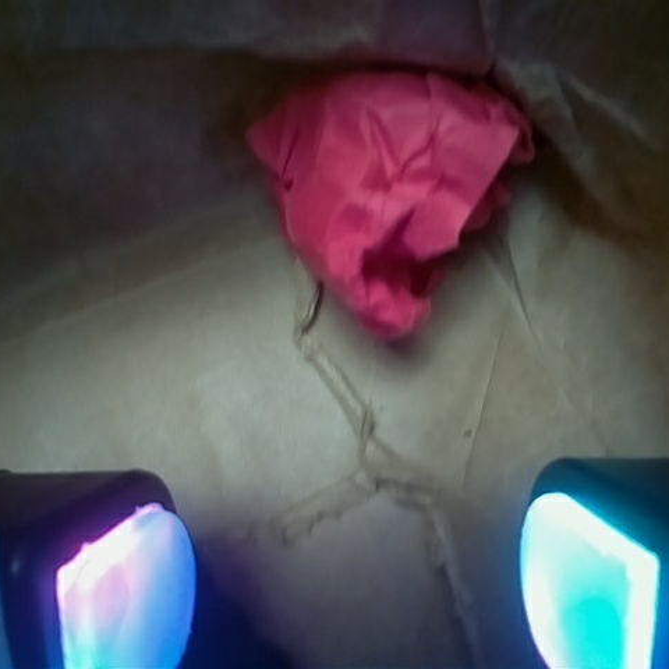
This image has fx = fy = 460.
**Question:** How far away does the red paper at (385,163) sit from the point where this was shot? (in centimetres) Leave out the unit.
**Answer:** 7.5

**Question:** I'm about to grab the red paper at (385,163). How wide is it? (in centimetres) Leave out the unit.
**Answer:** 4.2

